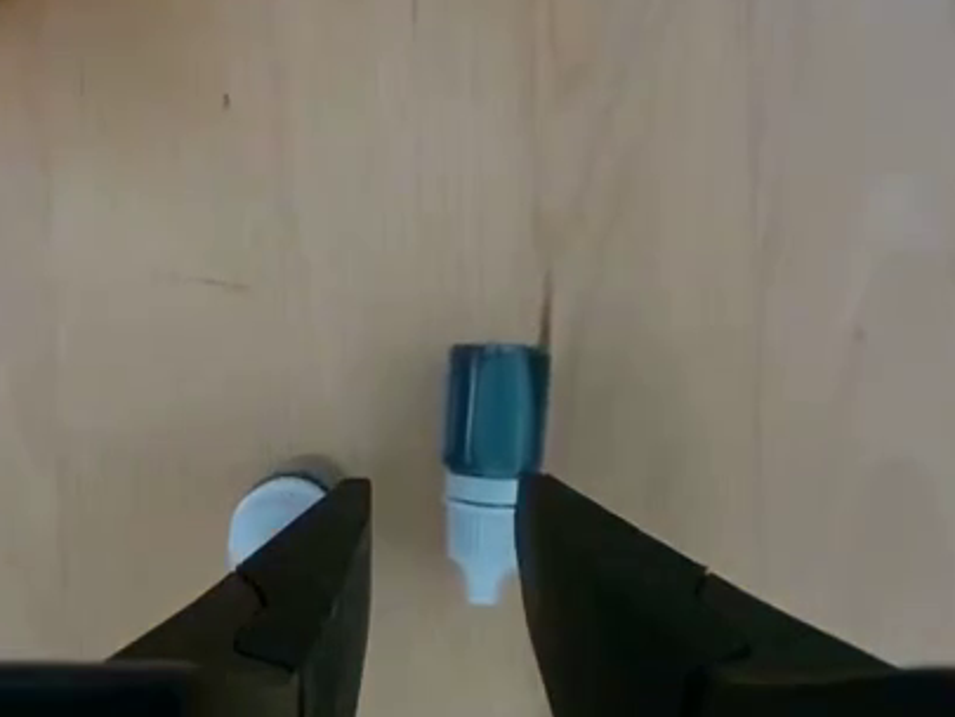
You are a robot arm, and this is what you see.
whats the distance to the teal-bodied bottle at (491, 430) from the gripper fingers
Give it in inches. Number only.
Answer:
1.0
